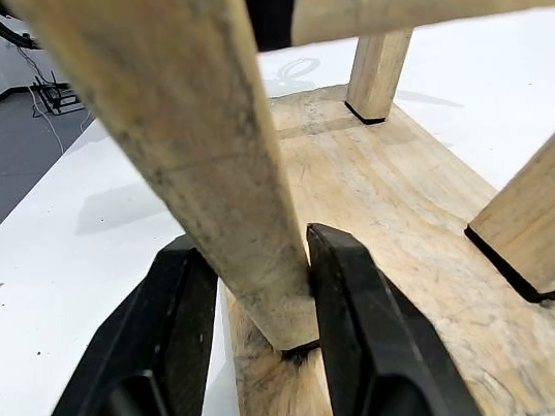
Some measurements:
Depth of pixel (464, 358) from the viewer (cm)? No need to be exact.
About 11 centimetres from the camera.
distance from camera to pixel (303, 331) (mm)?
About 104 millimetres.
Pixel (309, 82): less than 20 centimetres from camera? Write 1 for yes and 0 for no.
0
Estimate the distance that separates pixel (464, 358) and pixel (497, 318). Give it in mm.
The distance is about 25 millimetres.
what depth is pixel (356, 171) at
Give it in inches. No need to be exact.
Somewhere near 8 inches.
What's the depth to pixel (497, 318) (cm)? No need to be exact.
Estimated at 12 centimetres.
